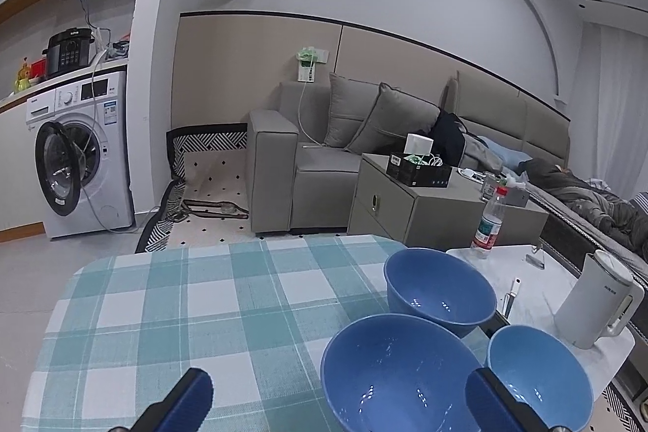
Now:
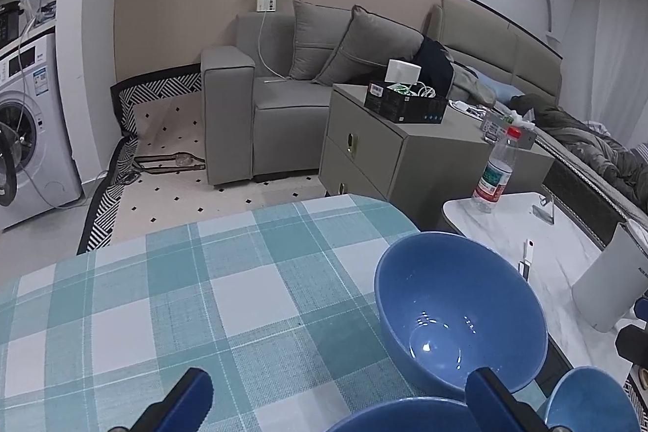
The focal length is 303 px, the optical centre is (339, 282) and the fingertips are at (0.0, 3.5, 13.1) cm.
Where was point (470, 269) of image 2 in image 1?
[454, 280]
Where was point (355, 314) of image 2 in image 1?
[373, 301]
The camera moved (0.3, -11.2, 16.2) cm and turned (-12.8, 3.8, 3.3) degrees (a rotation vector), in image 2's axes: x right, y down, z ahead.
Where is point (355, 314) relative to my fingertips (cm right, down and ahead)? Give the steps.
Match in image 1: (373, 301)
Lens distortion: small
Without the rotation = (373, 301) rotated by (12.8, -3.8, -3.3) degrees = (352, 232)
Parallax in y = 232 - 314 = -82 px
Pixels from centre = 232 - 282 = -50 px
Depth = (focal length · move down - pixels from centre · move ahead) / parallax = (303 · (-11.2) - (-50) · 16.2) / (-82) = (-3393.6 - (-810)) / (-82) = -2583.6 / (-82) = 31.5 cm
Right of the camera = (x - centre x) · depth / focal length = (355 - 339) · 31.5 / 303 = 1.7 cm
Down from the camera = (y - centre y) · depth / focal length = (314 - 282) · 31.5 / 303 = 3.3 cm
From the fingertips = (right, down, depth) - fingertips = (1.7, 3.3, 31.5) - (0.0, 3.5, 13.1) = (1.7, -0.2, 18.4) cm
Would the fingertips close on that exact spot? no
